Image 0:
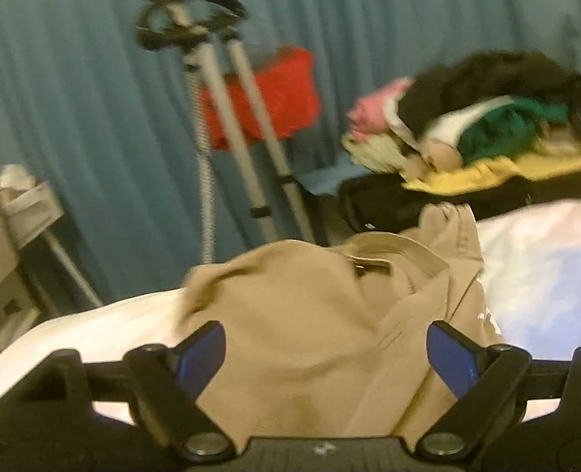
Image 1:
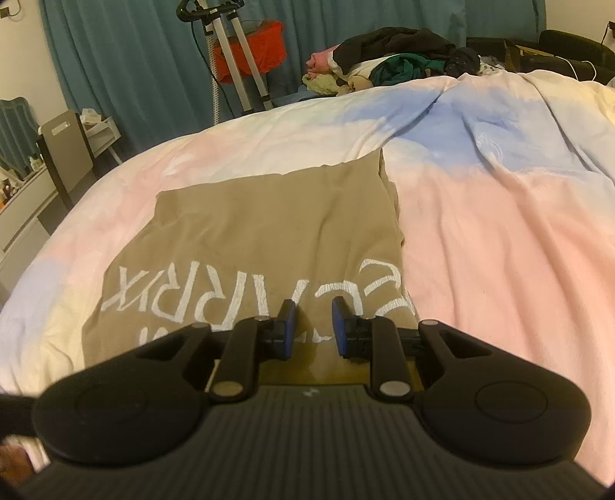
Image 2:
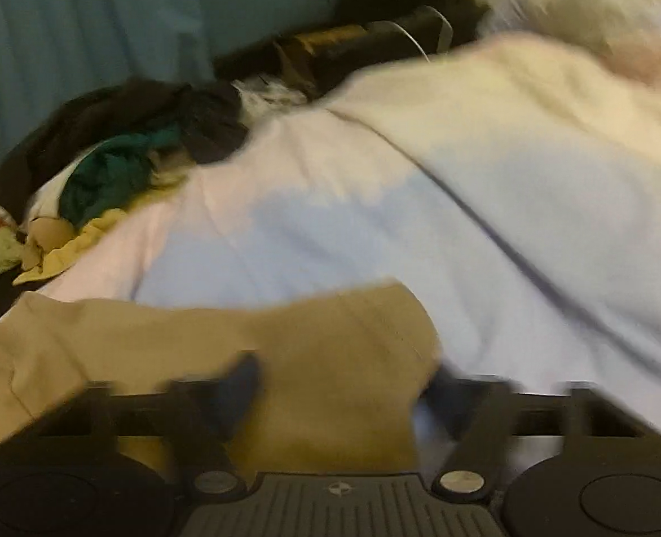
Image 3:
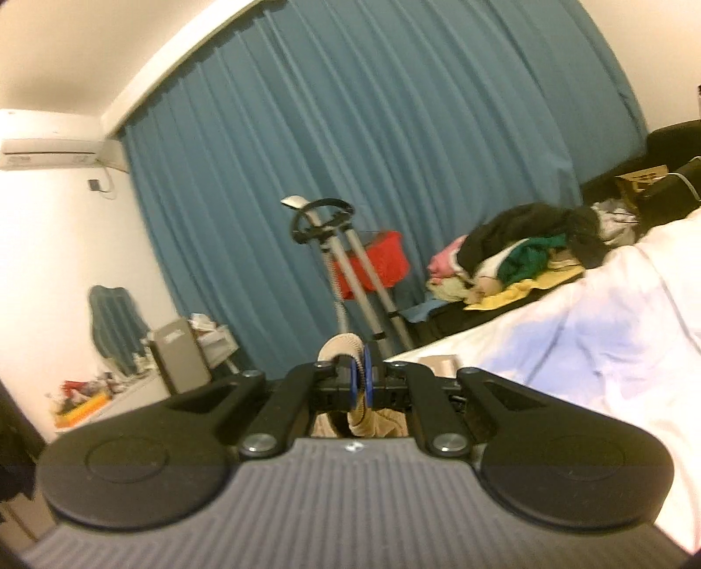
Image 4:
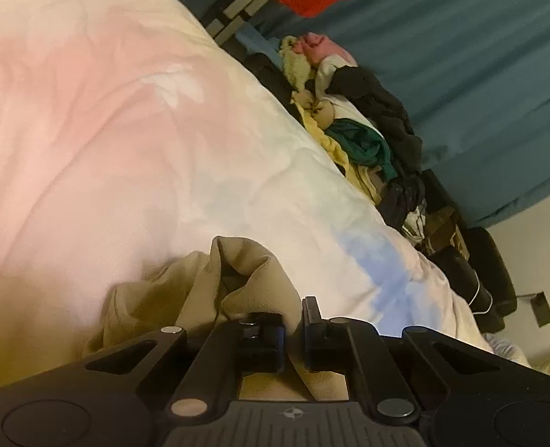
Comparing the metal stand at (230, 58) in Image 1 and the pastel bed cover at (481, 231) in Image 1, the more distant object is the metal stand.
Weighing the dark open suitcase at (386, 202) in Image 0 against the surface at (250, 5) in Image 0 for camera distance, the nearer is the dark open suitcase at (386, 202) in Image 0.
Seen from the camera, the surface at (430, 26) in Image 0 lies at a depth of 45.4 inches.
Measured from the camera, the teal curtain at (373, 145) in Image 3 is 59.2 inches away.
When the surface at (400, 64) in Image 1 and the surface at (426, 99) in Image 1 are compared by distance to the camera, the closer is the surface at (426, 99) in Image 1.
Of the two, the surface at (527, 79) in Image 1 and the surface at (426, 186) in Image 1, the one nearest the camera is the surface at (426, 186) in Image 1.
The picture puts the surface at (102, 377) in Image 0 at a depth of 3.2 inches.
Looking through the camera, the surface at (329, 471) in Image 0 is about 2.0 inches away.
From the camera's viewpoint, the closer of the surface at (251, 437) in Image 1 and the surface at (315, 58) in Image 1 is the surface at (251, 437) in Image 1.
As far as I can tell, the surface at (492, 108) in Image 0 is 32.1 inches from the camera.
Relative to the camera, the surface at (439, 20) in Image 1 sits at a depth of 41.1 inches.
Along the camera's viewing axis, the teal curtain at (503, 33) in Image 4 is 43.9 inches out.
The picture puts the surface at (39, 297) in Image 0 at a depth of 52.0 inches.
